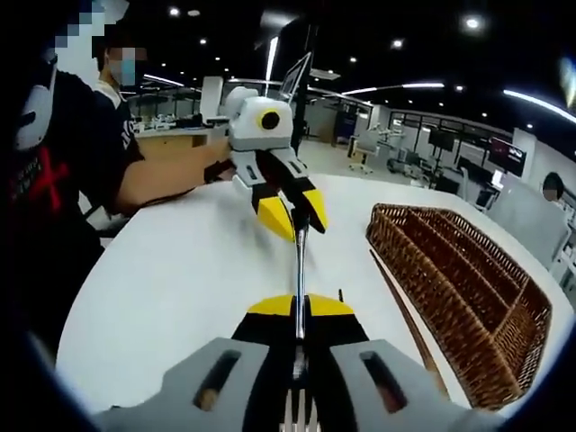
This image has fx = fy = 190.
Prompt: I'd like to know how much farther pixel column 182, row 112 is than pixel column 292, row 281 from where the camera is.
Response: 4.547 m

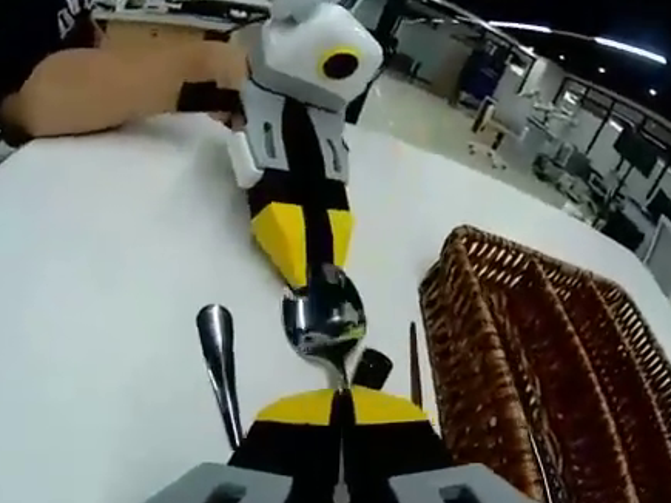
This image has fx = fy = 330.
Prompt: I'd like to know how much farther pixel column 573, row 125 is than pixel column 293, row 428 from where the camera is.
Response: 3.916 m

